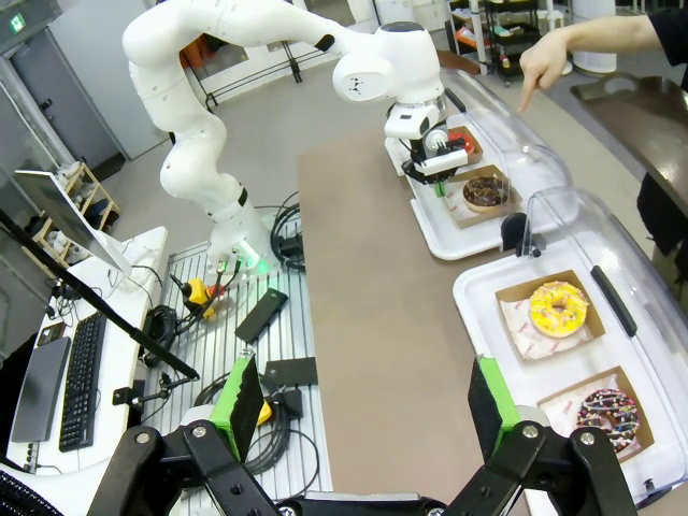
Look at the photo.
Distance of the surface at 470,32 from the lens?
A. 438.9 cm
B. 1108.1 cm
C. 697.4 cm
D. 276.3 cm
D. 276.3 cm
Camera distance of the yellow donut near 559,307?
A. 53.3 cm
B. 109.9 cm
A. 53.3 cm
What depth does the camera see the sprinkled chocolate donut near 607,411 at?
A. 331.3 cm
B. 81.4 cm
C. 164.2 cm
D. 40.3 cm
D. 40.3 cm
